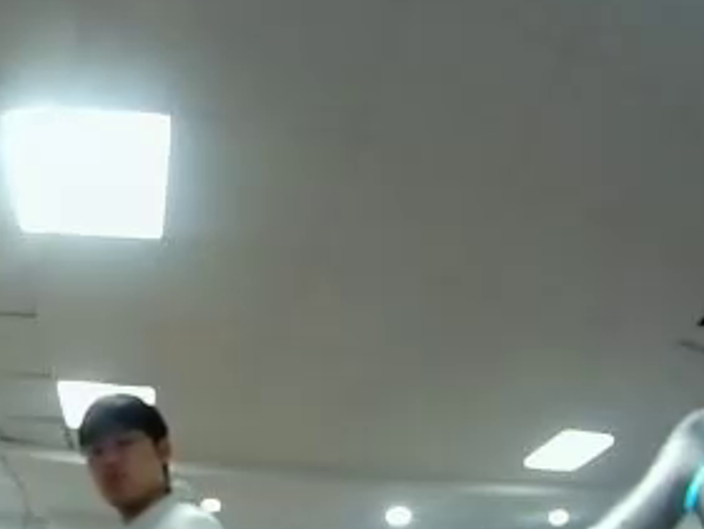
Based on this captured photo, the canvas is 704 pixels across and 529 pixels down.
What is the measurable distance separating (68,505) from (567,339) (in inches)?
164.79

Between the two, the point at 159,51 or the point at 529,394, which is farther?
the point at 529,394

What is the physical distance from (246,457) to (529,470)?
101.29 inches

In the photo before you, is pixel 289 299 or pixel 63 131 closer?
pixel 63 131

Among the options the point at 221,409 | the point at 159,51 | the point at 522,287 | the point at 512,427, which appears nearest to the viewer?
the point at 159,51

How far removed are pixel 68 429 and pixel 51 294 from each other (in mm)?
1425

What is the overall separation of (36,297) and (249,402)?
4.685 ft

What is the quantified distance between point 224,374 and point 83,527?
8.669 ft

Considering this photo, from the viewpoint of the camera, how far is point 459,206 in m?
2.176

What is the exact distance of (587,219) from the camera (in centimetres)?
228.6

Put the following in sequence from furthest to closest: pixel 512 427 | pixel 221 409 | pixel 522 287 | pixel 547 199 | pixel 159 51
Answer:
pixel 512 427, pixel 221 409, pixel 522 287, pixel 547 199, pixel 159 51

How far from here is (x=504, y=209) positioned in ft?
7.236

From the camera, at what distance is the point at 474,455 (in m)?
3.970

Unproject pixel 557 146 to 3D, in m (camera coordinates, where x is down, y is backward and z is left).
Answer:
(-0.500, -1.990, -0.835)

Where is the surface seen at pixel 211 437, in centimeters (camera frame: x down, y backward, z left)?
(115.2, -331.9, 92.4)

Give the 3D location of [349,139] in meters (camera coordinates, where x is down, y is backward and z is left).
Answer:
(-0.450, -1.887, -0.010)

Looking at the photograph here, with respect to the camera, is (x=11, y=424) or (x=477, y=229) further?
(x=11, y=424)

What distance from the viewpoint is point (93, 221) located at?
1.858m

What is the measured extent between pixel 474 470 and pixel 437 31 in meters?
3.588

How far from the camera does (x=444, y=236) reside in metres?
2.291

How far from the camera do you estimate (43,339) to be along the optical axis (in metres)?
2.369

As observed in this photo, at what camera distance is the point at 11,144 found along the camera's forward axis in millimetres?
1532

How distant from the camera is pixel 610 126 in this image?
75.88 inches
